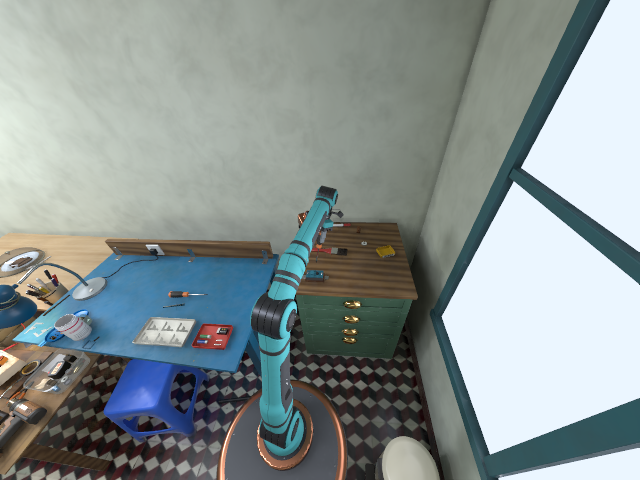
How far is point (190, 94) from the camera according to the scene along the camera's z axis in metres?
1.176

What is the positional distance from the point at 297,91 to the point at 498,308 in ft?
4.094

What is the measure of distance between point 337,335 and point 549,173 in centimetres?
125.8

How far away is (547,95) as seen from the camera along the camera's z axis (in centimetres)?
58.4

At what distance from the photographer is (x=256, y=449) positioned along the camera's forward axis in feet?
3.481

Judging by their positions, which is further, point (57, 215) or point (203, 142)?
point (57, 215)

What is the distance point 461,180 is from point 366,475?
1.623 metres

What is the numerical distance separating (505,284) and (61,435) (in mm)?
2644

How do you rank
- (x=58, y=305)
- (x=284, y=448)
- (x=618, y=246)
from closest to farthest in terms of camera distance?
(x=618, y=246), (x=284, y=448), (x=58, y=305)

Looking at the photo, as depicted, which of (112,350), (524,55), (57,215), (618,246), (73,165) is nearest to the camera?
(618,246)

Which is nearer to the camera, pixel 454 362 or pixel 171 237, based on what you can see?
pixel 454 362

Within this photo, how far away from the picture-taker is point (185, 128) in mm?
1288

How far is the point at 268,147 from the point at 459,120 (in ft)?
3.234

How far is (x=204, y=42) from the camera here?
40.80 inches

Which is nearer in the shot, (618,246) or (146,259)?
(618,246)

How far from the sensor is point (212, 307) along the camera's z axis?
1.190 m

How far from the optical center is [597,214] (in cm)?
49.0

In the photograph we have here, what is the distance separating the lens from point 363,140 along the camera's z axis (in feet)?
4.103

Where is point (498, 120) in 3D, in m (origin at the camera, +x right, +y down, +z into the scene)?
(0.639, -0.428, 0.827)

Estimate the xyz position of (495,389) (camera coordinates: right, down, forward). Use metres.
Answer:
(0.609, 0.518, 0.801)

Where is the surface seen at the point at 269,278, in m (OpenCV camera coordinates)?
(-0.289, 0.220, 1.321)

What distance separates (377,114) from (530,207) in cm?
80.0

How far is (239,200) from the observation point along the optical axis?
156.7cm
